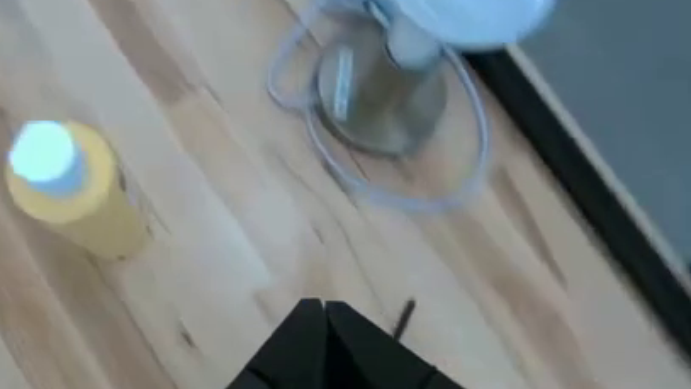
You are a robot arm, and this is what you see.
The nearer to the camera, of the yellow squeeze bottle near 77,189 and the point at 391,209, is the yellow squeeze bottle near 77,189.
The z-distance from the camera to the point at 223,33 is 42.4 cm.
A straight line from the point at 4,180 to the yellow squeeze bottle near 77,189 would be 17.5 cm long.
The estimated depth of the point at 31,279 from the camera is 34.7 cm.
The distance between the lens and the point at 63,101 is 38.2 cm.
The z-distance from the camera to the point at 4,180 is 35.8 cm.
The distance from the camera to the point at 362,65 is 41.9 cm.
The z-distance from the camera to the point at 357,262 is 40.5 cm.
